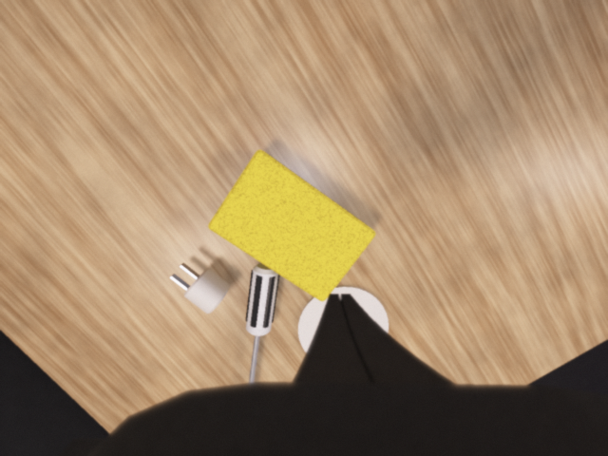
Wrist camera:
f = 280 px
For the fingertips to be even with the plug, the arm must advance 113 mm.
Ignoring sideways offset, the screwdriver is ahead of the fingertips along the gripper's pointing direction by 123 mm.
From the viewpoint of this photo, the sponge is 215 mm away.
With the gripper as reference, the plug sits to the left.
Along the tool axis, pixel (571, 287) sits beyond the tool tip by 161 mm.
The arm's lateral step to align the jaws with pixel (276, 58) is 37 mm left.
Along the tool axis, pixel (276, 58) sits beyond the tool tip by 156 mm.
